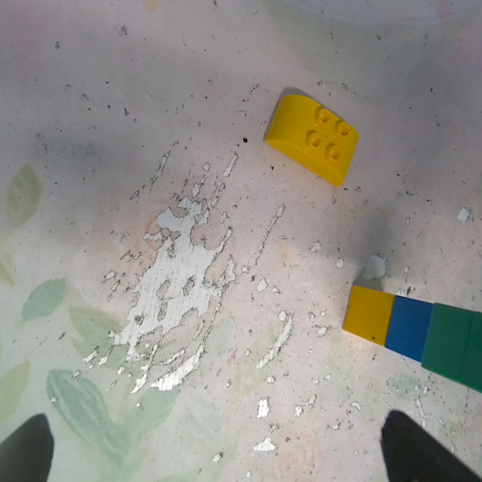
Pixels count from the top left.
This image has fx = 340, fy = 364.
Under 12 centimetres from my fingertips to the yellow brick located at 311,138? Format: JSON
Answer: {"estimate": false}
